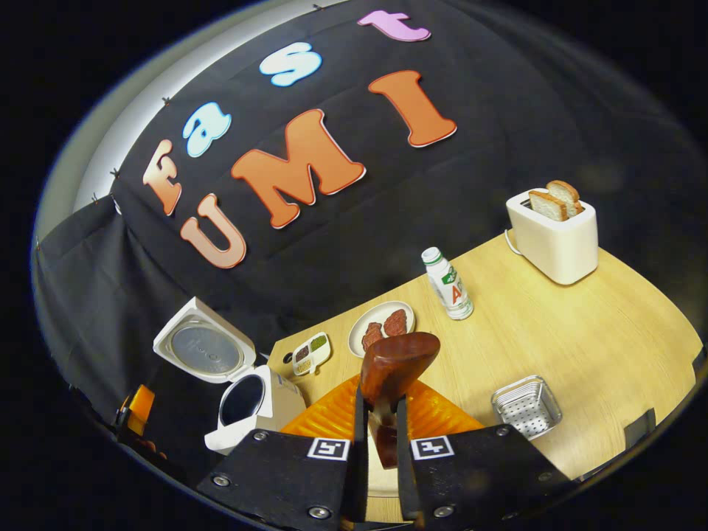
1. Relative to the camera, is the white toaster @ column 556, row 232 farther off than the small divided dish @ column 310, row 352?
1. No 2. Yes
1
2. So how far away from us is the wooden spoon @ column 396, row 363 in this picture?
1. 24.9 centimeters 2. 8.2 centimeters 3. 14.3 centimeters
2
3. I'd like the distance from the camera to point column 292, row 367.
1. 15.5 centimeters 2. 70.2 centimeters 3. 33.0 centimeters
2
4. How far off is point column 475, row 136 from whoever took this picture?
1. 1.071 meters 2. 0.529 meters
2
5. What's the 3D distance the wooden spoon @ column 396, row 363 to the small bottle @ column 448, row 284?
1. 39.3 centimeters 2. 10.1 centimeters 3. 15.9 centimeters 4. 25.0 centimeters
1
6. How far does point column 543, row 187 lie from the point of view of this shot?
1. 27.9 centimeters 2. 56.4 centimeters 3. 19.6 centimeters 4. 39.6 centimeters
2
